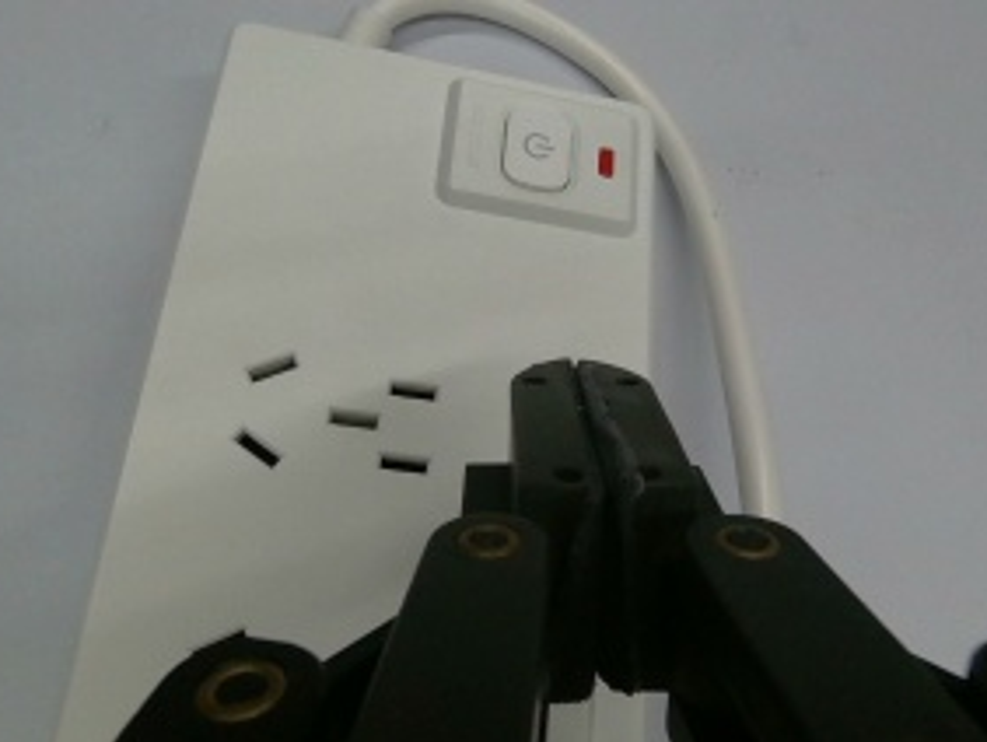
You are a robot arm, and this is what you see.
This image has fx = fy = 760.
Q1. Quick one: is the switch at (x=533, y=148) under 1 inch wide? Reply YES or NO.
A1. YES

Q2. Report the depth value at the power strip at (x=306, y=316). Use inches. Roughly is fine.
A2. Maybe 5 inches.

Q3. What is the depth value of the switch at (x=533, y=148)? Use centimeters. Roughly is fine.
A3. About 14 centimeters.

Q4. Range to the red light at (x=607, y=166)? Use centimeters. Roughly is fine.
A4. Estimated at 15 centimeters.

